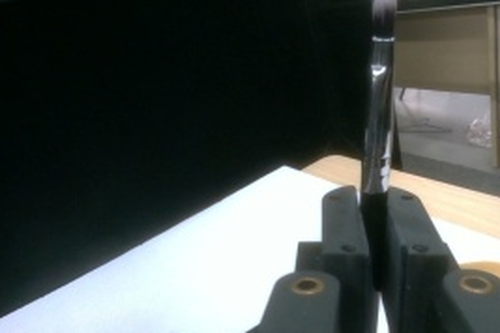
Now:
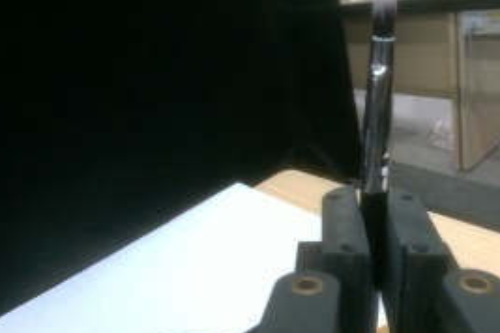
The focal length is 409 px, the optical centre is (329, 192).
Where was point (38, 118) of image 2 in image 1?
[93, 111]
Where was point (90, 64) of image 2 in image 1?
[141, 60]
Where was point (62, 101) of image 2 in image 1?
[115, 96]
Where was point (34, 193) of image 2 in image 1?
[89, 182]
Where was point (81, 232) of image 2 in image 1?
[130, 221]
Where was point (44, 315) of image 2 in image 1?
[111, 280]
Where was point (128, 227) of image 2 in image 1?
[172, 217]
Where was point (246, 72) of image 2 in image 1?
[285, 68]
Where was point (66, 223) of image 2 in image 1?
[116, 211]
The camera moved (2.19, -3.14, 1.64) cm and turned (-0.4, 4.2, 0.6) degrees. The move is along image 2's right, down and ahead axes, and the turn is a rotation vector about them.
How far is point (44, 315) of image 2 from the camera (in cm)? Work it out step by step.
Same point in image 1: (111, 280)
Lens distortion: small
Without the rotation = (111, 280) rotated by (0.4, -4.2, -0.6) degrees = (72, 283)
Parallax in y = 283 - 315 = -32 px
Pixels from centre = 283 - 192 = 91 px
Depth = (focal length * move down - pixels from centre * move ahead) / parallax = (409 * (-3.14) - 91 * 1.64) / (-32) = (-1284.26 - 149.24) / (-32) = -1433.5 / (-32) = 44.8 cm
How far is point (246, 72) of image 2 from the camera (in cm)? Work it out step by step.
Same point in image 1: (285, 68)
Lens distortion: small
Without the rotation = (285, 68) rotated by (0.4, -4.2, -0.6) degrees = (253, 64)
Parallax in y = 64 - 72 = -8 px, too small to triangulate
Estimated depth ~ 134.4 cm
